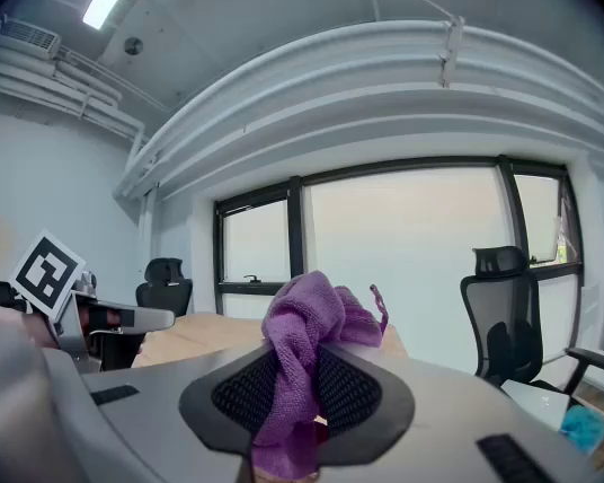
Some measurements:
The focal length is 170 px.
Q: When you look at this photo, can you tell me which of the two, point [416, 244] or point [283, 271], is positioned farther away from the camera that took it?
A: point [283, 271]
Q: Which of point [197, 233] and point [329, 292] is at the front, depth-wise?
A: point [329, 292]
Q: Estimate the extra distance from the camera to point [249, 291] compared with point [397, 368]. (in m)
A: 1.35
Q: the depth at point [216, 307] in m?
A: 1.51
